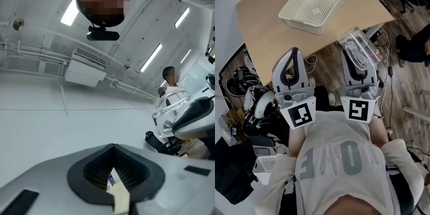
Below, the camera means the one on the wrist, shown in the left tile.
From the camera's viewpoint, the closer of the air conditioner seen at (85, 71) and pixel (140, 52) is the air conditioner seen at (85, 71).
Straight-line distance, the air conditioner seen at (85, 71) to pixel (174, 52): 5.30 m.
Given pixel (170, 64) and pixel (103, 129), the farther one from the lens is pixel (170, 64).
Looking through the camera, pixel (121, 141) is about 1.51 m away.
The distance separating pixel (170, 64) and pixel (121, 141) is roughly 5.67 m.
